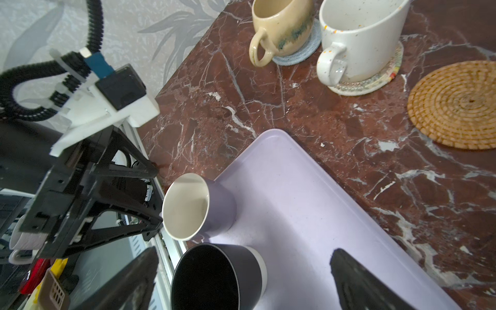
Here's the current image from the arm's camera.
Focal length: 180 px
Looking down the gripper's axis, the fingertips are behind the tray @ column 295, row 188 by six inches.
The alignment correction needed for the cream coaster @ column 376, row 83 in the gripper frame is eight inches to the right and two inches up.
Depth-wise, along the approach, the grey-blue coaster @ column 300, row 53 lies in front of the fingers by thirteen inches.
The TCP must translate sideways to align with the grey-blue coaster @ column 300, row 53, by five inches to the right.
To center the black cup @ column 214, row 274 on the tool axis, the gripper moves one inch to the left and six inches down.
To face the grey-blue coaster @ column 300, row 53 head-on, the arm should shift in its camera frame up.
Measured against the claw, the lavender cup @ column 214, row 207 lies left.
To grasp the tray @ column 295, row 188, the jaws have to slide right.
